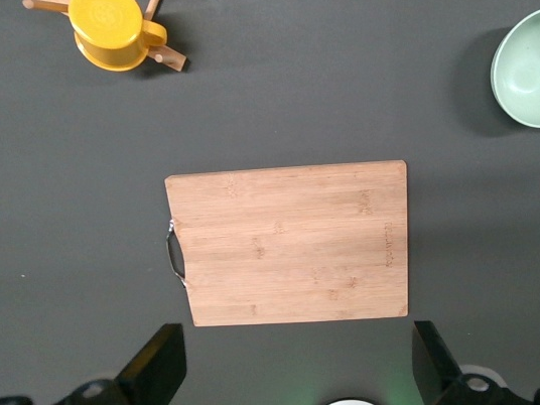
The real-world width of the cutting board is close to 32 cm.
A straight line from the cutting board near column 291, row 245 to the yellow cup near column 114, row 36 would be 33 cm long.
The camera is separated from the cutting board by 56 cm.
